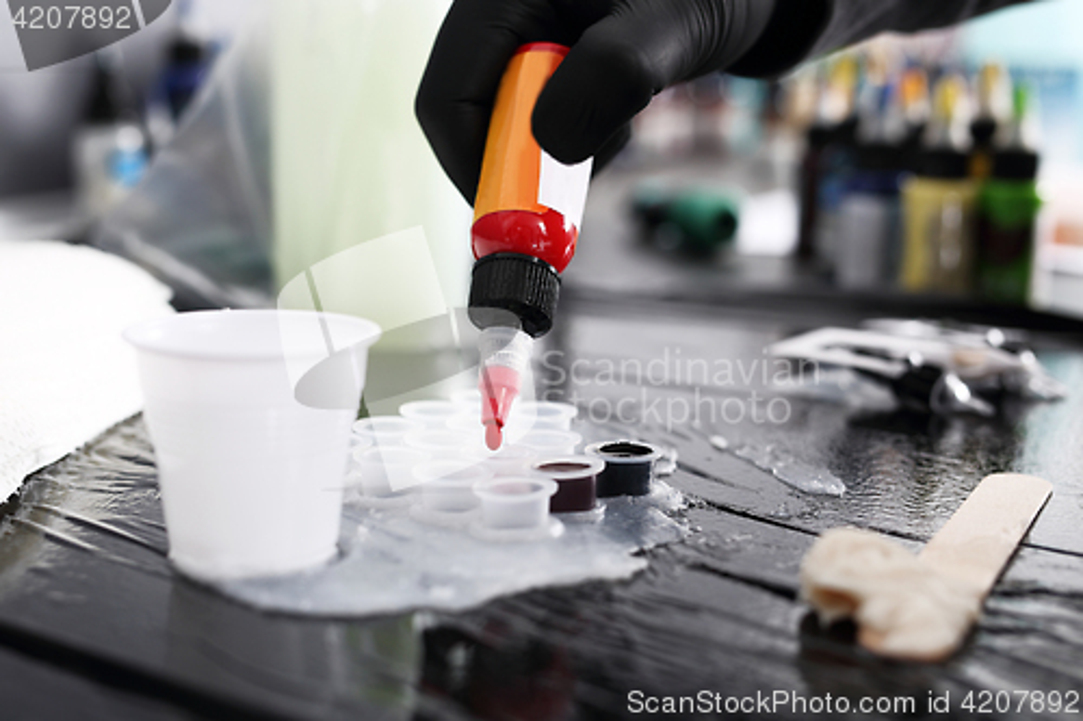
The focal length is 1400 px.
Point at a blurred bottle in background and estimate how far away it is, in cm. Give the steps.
Pixel: (941, 200)
Opposite edges: (934, 291), (951, 74)
Span in pixels = √((951 − 934)² + (291 − 74)²) = 218 px
Actual span ≈ 11.3 cm
Depth = focal length × actual span ÷ span in pixels = 1400 × 11.3 ÷ 218 = 72.6 cm
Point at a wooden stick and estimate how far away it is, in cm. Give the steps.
Pixel: (986, 529)
Opposite edges: (947, 574), (1036, 477)
Span in pixels = √((1036 − 947)² + (574 − 477)²) = 132 px
Actual span ≈ 3.3 cm
Depth = focal length × actual span ÷ span in pixels = 1400 × 3.3 ÷ 132 = 35.0 cm
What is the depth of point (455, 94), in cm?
40.3
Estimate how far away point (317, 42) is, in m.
0.492
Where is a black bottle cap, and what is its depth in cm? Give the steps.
Pixel: (514, 293)
Opposite edges: (471, 286), (557, 297)
Span in pixels = √((557 − 471)² + (297 − 286)²) = 87 px
Actual span ≈ 2.2 cm
Depth = focal length × actual span ÷ span in pixels = 1400 × 2.2 ÷ 87 = 35.4 cm
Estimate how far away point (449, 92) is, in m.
0.405
